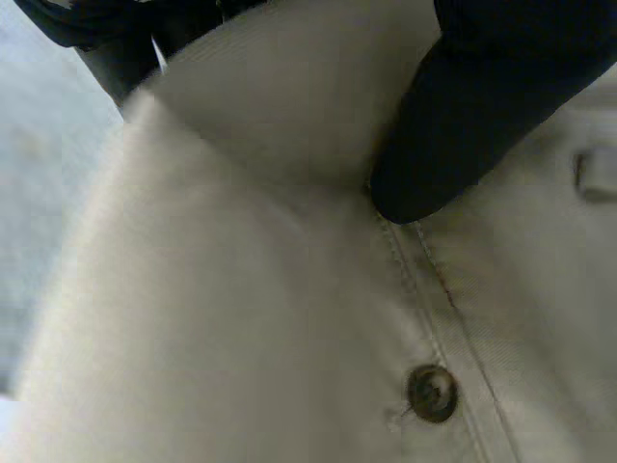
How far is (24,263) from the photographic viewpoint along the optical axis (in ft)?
1.653

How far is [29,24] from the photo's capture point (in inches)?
19.02

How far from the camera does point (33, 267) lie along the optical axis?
19.97 inches

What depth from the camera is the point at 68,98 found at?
50.2 centimetres

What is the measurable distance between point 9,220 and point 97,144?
0.494ft

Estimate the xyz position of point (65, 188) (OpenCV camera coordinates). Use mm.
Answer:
(-332, -63, 510)

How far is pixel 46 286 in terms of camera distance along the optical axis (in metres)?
0.514

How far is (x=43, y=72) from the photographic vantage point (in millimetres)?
491

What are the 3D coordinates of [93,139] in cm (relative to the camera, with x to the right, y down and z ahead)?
(-29.7, -13.1, 51.5)

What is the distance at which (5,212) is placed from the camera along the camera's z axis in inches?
19.38

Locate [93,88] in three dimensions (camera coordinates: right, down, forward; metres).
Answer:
(-0.294, -0.199, 0.509)

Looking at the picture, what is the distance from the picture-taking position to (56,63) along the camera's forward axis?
49.4cm

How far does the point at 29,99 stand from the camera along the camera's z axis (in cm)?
48.9
